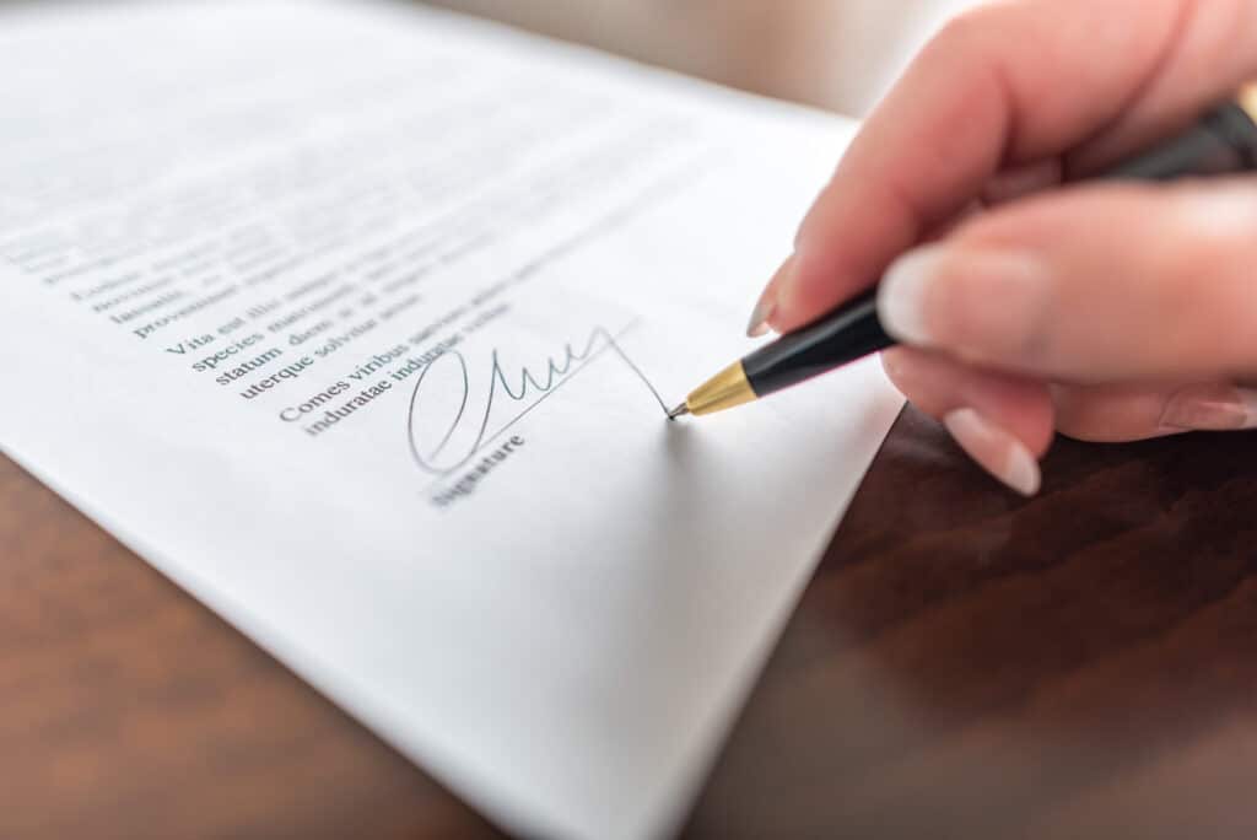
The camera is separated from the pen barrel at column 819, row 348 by 18.3 cm.
